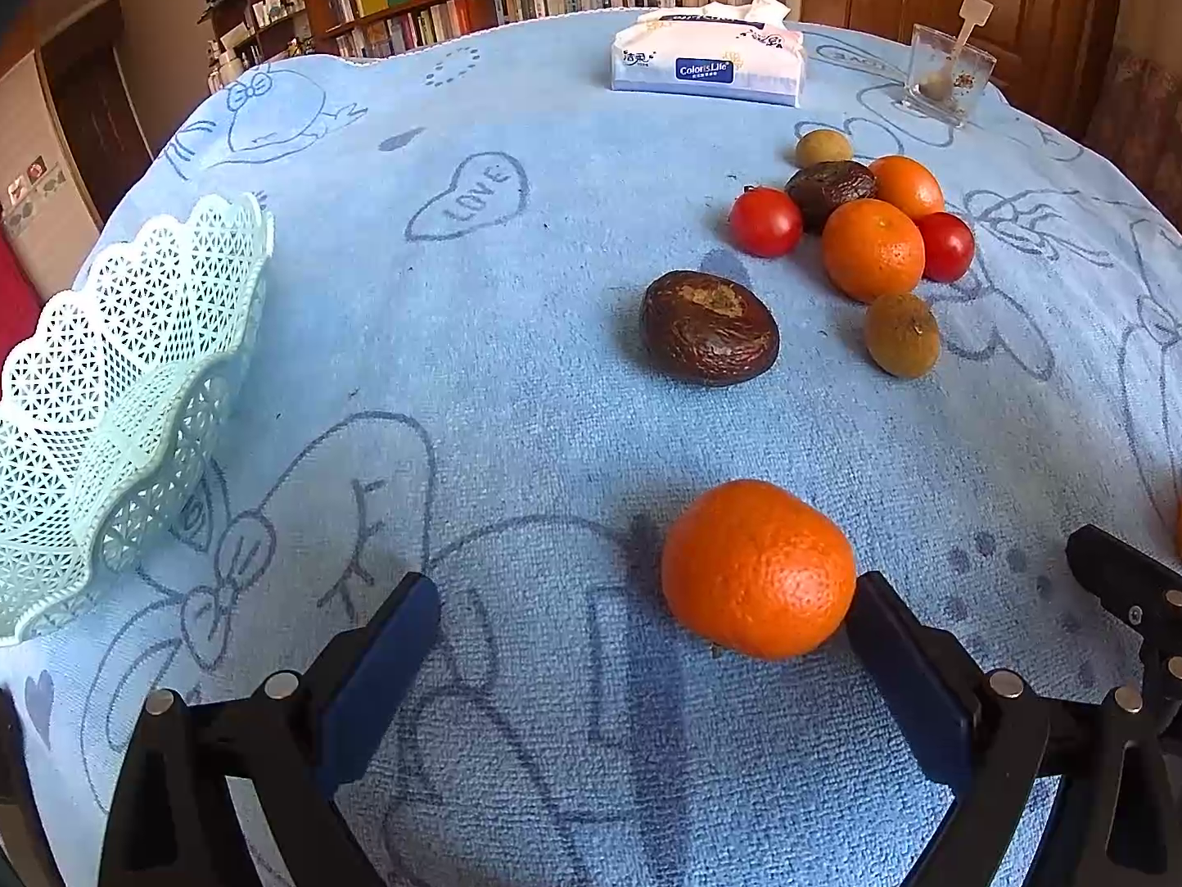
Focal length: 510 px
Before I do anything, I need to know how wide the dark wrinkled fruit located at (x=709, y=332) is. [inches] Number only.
1.5
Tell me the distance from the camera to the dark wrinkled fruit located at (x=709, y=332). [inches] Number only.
5.1
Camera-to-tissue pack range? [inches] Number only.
9.8
